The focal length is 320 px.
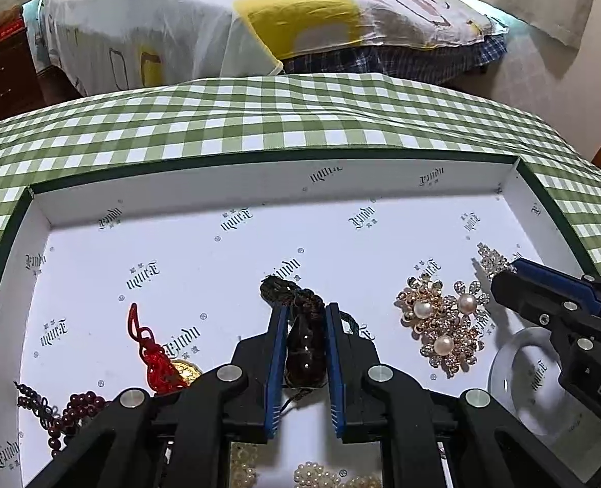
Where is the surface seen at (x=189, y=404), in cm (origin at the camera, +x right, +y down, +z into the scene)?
(-2.6, 3.8, 6.4)

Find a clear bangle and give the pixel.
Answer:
(510, 375)

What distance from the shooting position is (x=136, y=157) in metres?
0.20

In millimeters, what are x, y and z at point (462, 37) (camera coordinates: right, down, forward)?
(496, -633, 720)

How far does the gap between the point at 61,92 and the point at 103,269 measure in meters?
1.87

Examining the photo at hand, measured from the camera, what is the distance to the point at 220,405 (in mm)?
66

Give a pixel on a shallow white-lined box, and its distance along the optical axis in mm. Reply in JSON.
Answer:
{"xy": [255, 171], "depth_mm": 159}

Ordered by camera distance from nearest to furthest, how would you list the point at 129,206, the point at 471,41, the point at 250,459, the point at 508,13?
the point at 250,459 → the point at 129,206 → the point at 471,41 → the point at 508,13

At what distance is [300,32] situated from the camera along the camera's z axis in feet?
1.09

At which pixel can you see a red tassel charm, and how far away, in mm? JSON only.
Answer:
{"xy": [151, 355], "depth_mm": 105}

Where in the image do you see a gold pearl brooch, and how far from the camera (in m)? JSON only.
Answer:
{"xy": [442, 322], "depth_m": 0.137}

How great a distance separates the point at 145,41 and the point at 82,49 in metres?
0.51

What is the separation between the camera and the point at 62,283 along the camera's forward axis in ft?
0.43

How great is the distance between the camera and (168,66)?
392 millimetres

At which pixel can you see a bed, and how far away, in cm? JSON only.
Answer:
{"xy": [255, 7], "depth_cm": 27.9}

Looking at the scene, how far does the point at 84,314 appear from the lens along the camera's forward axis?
12.5cm

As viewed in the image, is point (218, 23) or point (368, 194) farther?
point (218, 23)

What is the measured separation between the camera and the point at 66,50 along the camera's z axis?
2.541 ft

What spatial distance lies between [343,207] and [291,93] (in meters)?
0.17

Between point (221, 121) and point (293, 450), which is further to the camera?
point (221, 121)

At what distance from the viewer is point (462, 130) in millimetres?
300

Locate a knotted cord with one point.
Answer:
[304,345]

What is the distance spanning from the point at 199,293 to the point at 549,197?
0.728ft
